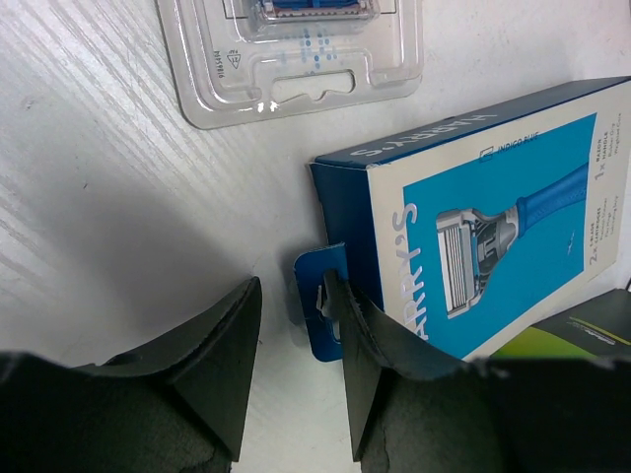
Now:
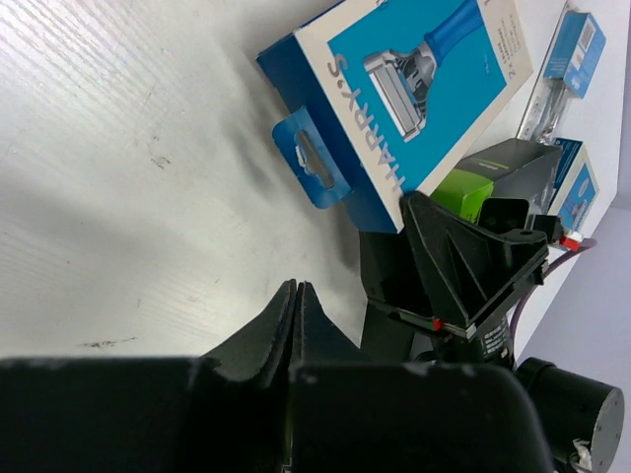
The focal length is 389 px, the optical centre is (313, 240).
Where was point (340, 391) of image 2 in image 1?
on the gripper
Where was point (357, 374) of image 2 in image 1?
on the gripper
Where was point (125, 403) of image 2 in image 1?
on the gripper
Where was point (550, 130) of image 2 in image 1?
out of view
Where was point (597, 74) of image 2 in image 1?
out of view
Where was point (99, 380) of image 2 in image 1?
on the gripper
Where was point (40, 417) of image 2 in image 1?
on the gripper
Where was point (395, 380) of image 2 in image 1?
on the gripper
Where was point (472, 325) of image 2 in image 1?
out of view
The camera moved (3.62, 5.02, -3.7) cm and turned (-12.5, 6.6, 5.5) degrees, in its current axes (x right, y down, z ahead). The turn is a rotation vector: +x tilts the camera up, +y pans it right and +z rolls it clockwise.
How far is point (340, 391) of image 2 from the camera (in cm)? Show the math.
In image 1: it moves with the camera, so can't triangulate
Depth by eye ≈ 3.2 cm
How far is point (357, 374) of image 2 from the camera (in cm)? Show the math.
In image 1: it moves with the camera, so can't triangulate
Depth by eye ≈ 3.3 cm
